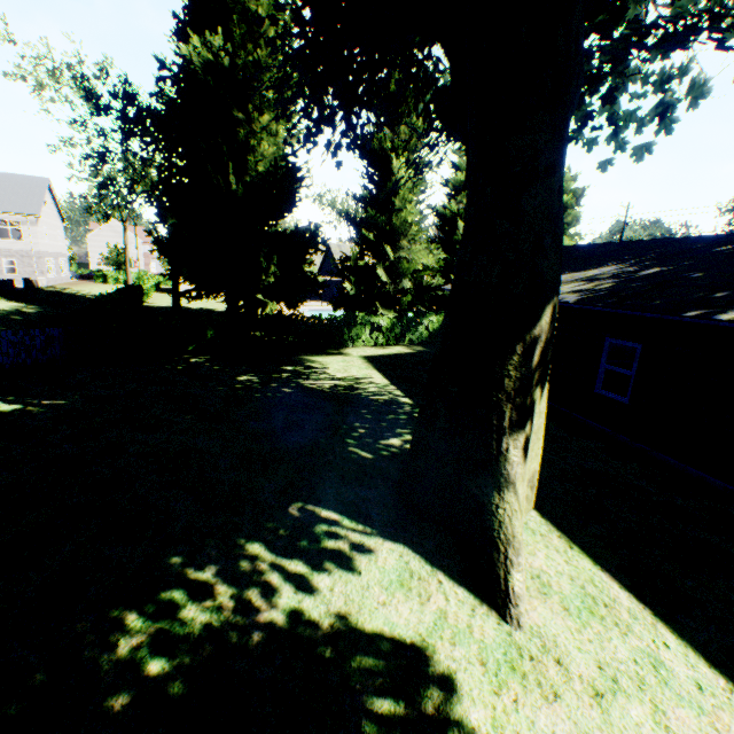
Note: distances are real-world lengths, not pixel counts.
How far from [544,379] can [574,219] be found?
1067 inches

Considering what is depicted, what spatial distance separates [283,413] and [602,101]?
476 inches

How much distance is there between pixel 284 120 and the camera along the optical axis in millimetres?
21172

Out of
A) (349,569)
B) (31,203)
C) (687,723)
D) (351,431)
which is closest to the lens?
(687,723)

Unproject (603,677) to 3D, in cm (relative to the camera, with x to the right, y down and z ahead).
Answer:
(254, 333, 394)

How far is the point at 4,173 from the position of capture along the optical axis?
127 ft

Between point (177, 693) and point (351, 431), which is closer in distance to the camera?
point (177, 693)

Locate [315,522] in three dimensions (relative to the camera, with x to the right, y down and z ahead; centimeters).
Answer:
(-85, 259, 611)

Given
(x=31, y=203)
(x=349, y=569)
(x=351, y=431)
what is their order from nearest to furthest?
1. (x=349, y=569)
2. (x=351, y=431)
3. (x=31, y=203)

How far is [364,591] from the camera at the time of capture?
4.84 m

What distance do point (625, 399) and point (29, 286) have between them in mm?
46275

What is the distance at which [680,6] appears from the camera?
27.6ft

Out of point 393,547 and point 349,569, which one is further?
point 393,547

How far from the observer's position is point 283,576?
16.4 ft

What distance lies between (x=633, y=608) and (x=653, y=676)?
931 millimetres

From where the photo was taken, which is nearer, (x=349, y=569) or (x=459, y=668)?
(x=459, y=668)

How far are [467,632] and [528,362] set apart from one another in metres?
3.48

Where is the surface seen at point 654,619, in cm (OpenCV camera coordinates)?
(364, 321, 465)

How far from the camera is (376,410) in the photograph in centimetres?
1130

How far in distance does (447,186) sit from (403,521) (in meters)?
22.8

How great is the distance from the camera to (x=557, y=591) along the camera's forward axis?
501 centimetres

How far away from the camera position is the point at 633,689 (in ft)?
12.6

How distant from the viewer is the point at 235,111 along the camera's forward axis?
19.8 meters
